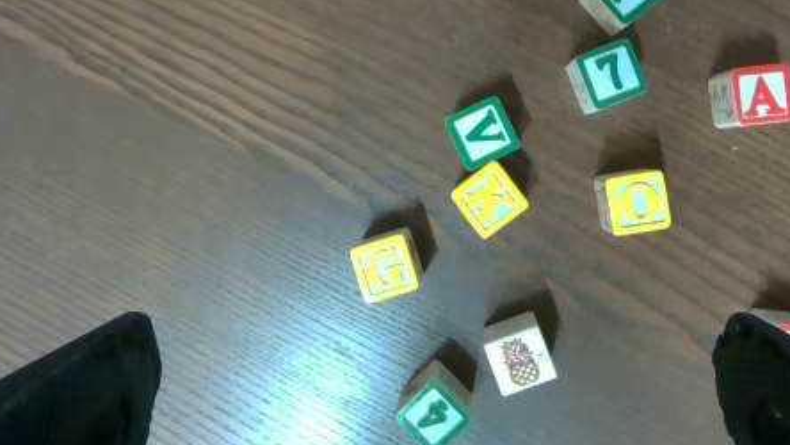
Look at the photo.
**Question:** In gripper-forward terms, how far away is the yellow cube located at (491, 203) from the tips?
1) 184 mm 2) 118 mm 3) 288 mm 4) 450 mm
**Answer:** 1

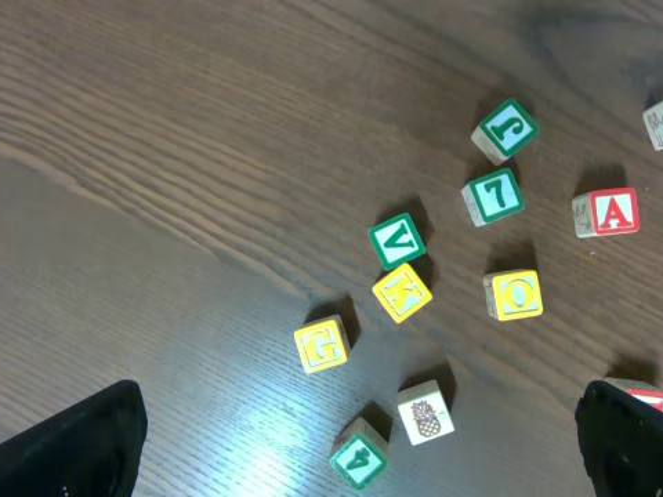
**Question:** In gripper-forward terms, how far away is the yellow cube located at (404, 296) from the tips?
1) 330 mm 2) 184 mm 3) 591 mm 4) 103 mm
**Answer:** 2

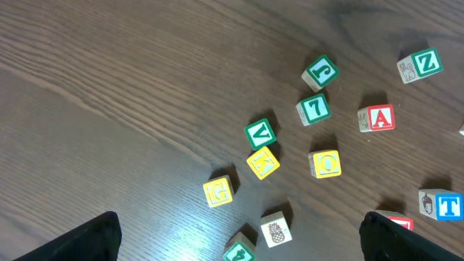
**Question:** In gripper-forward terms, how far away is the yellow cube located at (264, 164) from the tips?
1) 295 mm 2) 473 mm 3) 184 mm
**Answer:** 3

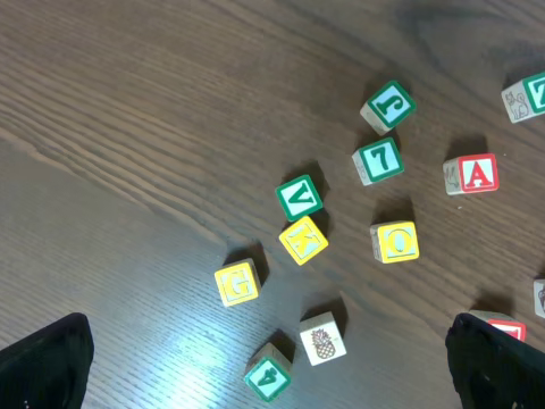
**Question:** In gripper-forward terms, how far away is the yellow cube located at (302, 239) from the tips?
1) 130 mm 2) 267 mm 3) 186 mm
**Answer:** 3

